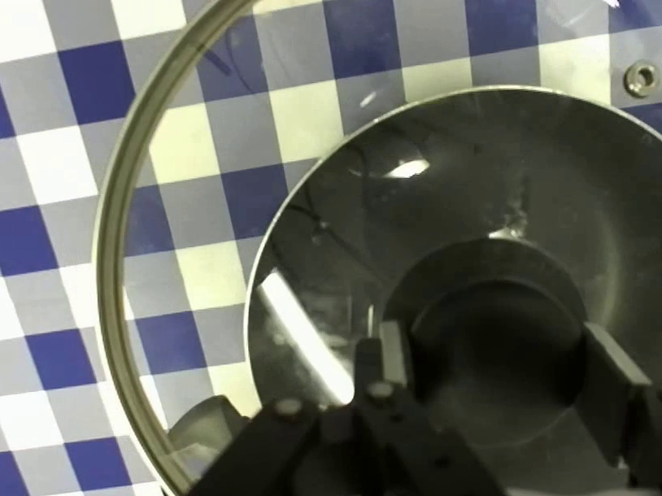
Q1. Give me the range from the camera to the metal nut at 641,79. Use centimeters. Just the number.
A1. 35.3

